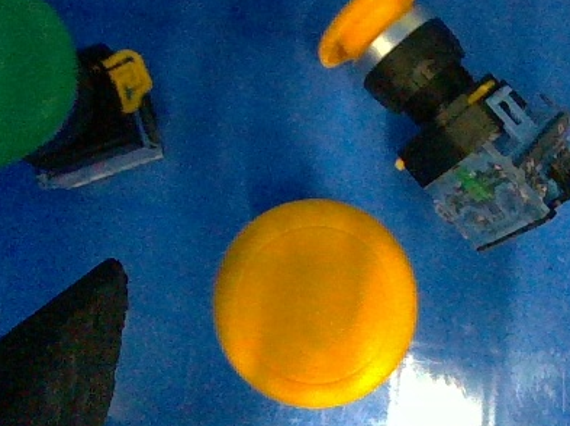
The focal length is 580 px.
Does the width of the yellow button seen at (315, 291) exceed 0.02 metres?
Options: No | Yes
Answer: Yes
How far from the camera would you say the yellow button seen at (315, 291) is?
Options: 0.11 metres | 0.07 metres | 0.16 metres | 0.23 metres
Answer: 0.11 metres
